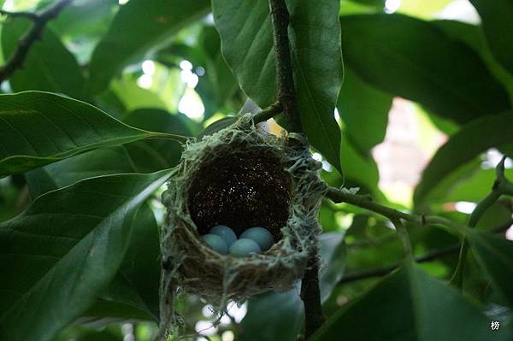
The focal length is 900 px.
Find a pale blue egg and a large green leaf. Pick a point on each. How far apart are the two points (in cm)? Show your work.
Pale blue egg: pixel (259, 237), depth ≈ 53.4 cm
Large green leaf: pixel (421, 66), depth ≈ 65.6 cm
Offset across the image ≈ 16.5 cm
Depth offset = 65.6 - 53.4 = 12.2 cm
Total distance = sqrt(offset across the image^2 + depth offset^2) = sqrt(16.5^2 + 12.2^2) = 20.5 cm
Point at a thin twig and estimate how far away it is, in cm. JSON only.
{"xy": [419, 260], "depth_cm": 67.6}
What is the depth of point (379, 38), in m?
0.670
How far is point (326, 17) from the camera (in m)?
0.508
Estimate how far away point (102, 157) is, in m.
0.549
